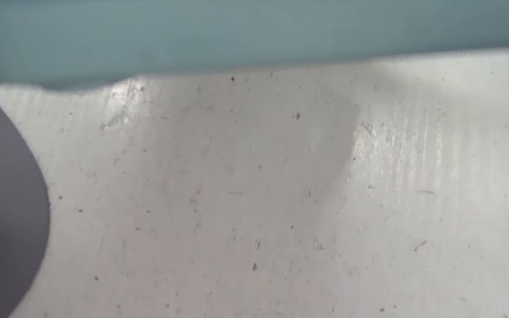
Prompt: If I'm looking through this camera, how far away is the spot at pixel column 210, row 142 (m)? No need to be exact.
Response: Roughly 0.13 m from the viewpoint.

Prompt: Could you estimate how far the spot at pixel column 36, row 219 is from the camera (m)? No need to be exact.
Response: 0.12 m or so.

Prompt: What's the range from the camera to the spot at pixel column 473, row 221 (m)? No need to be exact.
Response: The depth is 0.12 m.

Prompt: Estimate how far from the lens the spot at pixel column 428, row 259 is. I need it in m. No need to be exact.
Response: Its depth is about 0.12 m.

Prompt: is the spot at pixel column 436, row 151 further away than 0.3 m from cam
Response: no

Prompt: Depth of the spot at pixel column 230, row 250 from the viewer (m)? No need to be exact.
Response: Depth: 0.12 m.

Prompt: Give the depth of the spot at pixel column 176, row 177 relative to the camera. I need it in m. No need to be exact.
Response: That's 0.13 m.

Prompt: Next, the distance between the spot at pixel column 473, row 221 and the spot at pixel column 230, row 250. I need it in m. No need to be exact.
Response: About 0.08 m, straight-line.

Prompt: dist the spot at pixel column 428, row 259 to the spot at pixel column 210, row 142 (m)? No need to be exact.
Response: Estimated: 0.08 m.

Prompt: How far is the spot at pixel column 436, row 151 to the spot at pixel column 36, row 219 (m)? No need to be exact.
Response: About 0.12 m.

